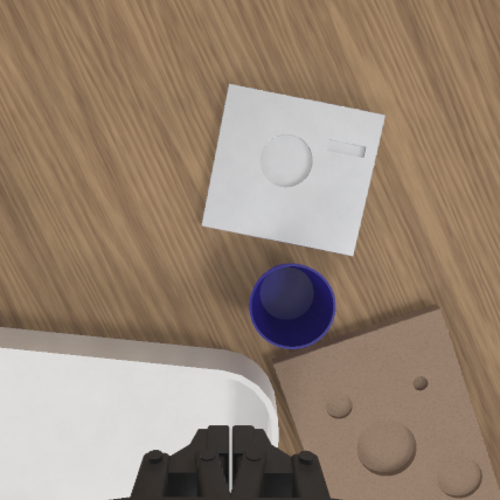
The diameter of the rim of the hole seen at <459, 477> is 0.03 m.
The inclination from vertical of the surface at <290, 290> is 90 degrees.
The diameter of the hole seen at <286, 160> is 0.04 m.
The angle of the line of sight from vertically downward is 6 degrees.
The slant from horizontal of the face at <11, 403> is 0 degrees.
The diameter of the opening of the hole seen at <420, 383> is 0.01 m.
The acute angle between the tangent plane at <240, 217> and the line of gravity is 90 degrees.
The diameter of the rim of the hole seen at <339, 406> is 0.02 m.
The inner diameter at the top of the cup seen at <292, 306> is 0.05 m.
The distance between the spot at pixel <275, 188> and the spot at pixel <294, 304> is 0.08 m.
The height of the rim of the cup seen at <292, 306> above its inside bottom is 0.04 m.
